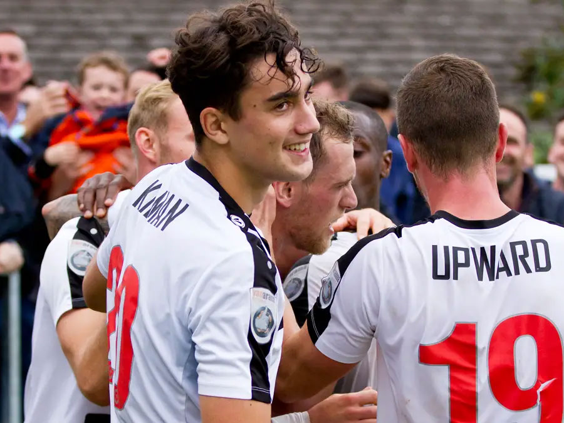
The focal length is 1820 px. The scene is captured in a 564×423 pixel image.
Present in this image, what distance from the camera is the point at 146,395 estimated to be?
4531 millimetres

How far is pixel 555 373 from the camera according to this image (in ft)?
16.2

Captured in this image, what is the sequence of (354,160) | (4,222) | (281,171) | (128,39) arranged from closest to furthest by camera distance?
(281,171) < (354,160) < (4,222) < (128,39)

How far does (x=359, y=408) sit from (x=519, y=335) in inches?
37.3

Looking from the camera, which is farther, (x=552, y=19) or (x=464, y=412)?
(x=552, y=19)

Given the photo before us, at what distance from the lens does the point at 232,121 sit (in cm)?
469

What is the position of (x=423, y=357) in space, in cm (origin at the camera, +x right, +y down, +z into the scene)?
(39, 40, 501)

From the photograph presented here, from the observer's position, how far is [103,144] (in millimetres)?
10921

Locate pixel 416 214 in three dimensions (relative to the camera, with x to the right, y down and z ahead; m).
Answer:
(0.88, 0.02, 11.93)

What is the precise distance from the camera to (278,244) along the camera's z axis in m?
6.93

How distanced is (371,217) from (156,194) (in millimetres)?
2133

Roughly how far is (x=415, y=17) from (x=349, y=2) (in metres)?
0.92

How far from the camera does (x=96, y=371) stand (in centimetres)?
566

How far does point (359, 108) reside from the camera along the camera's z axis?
849cm

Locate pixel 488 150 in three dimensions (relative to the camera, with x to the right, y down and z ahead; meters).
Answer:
(0.59, -0.18, 5.25)

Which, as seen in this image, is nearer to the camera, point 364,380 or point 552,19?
point 364,380

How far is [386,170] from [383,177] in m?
0.05

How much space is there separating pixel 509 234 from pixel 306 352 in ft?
2.50

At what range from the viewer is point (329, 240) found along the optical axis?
22.5 feet

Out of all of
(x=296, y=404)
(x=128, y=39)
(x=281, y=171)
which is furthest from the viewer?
(x=128, y=39)

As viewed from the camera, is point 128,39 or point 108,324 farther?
point 128,39

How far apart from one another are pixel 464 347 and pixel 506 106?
327 inches

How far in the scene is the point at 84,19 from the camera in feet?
75.9
